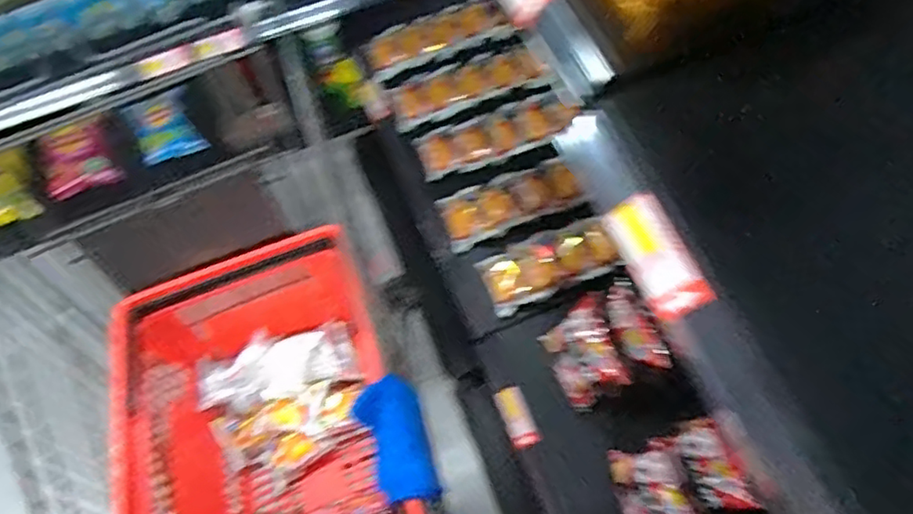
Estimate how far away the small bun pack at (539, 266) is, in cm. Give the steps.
Endpoints: (487, 292), (611, 237)
Real size ~ 23.3 cm
Size in the image = sqrt((611 - 487)**2 + (292 - 237)**2) = 136 px
Focal length ~ 620 px
Depth = focal length * real size / size in the image = 620 * 23.3 / 136 = 106.2 cm
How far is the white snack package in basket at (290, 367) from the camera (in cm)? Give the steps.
Endpoints: (197, 387), (353, 343)
Real size ~ 24.6 cm
Size in the image = sqrt((353 - 197)**2 + (387 - 343)**2) = 162 px
Depth = focal length * real size / size in the image = 620 * 24.6 / 162 = 94.1 cm
